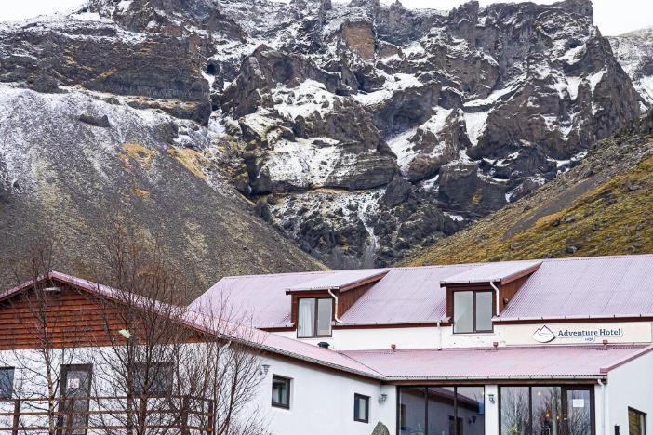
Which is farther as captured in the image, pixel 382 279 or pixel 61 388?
pixel 382 279

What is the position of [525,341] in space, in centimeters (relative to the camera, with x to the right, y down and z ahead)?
(656, 411, 3325)

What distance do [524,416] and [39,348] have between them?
13.5 m

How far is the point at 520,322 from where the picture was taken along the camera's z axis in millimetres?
33496

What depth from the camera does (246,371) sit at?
2331 centimetres

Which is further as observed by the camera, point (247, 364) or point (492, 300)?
point (492, 300)

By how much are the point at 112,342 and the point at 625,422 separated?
49.1 ft

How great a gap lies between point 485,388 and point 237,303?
45.1 feet

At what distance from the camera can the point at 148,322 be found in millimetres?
21382

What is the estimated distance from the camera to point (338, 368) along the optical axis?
93.1 feet

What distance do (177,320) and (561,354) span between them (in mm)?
13859

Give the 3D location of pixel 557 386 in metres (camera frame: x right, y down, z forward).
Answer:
(6.42, 4.70, 27.99)

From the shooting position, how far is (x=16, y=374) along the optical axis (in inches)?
1041

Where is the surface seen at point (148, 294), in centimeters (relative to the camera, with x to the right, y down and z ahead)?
(-403, 174, 2244)

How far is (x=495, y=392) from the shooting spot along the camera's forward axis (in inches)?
1141

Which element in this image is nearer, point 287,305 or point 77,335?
point 77,335

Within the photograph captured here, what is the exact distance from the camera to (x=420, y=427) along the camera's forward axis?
30.6m

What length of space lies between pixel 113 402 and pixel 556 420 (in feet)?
41.2

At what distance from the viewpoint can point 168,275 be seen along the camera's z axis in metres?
25.6

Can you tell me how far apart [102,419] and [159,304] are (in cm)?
283

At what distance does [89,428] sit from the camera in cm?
2107
